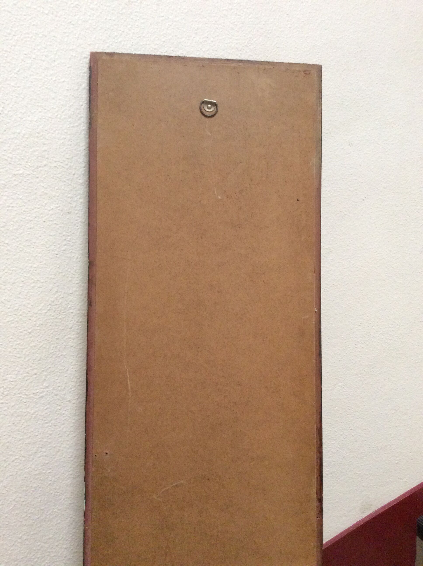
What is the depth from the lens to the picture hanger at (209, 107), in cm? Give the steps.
Opposite edges: (199, 107), (218, 107)
Actual size across the view ~ 2.6 cm
Size in the image = 218 - 199 = 19 px
Focal length ~ 520 px
Depth = focal length * actual size / size in the image = 520 * 2.6 / 19 = 71.2 cm
